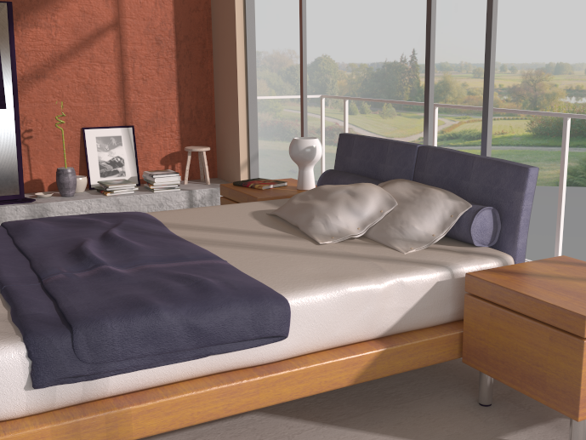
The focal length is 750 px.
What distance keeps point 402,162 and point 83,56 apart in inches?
149

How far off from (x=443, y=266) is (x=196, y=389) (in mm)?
1153

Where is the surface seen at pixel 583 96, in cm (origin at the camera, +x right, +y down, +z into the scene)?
(865, -369, 2205)

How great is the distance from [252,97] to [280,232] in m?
3.41

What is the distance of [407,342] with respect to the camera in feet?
9.77

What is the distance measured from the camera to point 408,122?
23314 millimetres

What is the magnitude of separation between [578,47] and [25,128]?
1900cm

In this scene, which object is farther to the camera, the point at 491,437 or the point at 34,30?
the point at 34,30

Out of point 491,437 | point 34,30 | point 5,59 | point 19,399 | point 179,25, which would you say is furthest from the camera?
point 179,25

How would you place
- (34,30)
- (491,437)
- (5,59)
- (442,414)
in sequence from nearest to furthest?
1. (491,437)
2. (442,414)
3. (5,59)
4. (34,30)

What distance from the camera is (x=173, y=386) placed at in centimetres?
262

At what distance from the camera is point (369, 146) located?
445 cm

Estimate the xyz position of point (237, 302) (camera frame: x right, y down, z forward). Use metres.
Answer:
(-0.19, 0.29, 2.66)

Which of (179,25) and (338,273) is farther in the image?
(179,25)

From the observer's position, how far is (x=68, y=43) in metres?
6.74

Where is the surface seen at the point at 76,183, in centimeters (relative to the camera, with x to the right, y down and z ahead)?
(-187, -32, 673)

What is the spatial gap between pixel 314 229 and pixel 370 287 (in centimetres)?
78

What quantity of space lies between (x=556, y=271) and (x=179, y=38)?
16.6ft

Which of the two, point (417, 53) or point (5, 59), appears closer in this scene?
point (5, 59)

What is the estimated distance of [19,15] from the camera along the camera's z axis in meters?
6.53

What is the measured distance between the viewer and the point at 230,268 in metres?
3.08

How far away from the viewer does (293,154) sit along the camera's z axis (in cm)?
495

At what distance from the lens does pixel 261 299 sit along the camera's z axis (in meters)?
2.71
